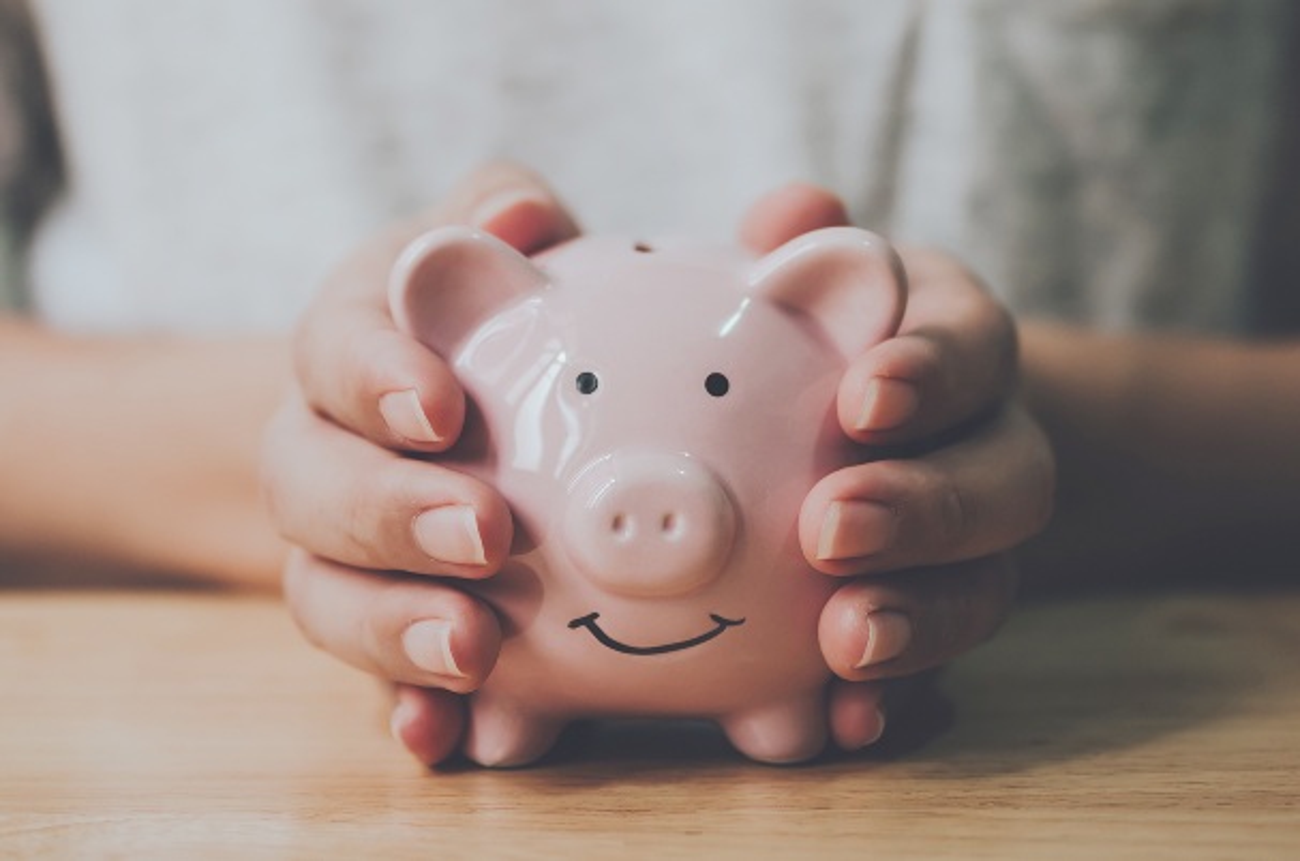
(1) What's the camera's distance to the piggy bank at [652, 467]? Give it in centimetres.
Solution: Approximately 38.6 centimetres
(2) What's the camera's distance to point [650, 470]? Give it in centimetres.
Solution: Approximately 38.6 centimetres
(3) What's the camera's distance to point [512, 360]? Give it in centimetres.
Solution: Approximately 40.0 centimetres
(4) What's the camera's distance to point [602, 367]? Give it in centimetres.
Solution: Approximately 39.3 centimetres
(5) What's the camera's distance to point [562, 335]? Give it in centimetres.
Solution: Approximately 39.8 centimetres
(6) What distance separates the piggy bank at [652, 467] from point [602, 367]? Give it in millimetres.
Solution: Approximately 22 millimetres
